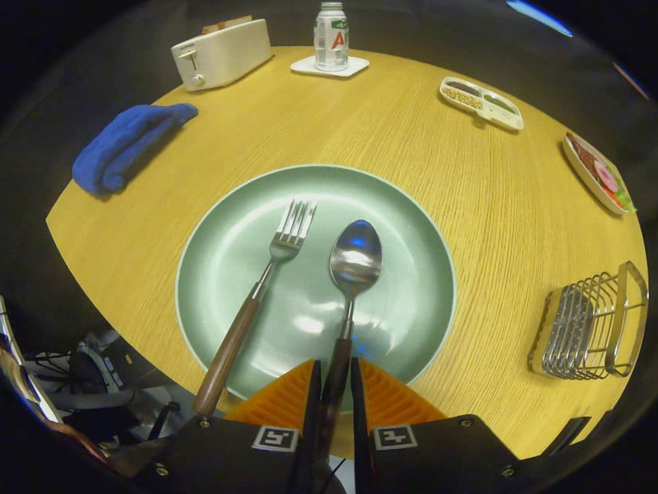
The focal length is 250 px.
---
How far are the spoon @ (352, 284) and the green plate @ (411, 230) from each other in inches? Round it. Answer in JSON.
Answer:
{"answer_in": 3}
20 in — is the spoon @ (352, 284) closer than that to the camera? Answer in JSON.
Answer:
{"answer": true}
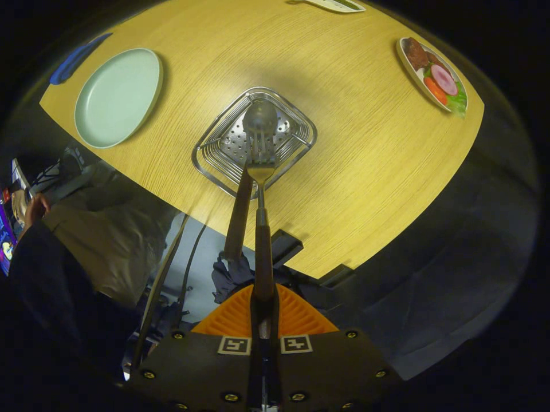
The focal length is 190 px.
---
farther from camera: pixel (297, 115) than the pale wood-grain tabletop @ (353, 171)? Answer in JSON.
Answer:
{"answer": false}
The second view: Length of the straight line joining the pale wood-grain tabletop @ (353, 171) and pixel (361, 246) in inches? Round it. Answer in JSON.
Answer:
{"answer_in": 7}
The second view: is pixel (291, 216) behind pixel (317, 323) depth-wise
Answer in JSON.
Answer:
{"answer": true}
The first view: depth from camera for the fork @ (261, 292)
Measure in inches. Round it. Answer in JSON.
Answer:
{"answer_in": 7}
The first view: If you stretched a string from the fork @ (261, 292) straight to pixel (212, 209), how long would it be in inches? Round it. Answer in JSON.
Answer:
{"answer_in": 3}
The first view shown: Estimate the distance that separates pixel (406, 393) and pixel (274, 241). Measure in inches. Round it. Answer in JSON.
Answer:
{"answer_in": 6}
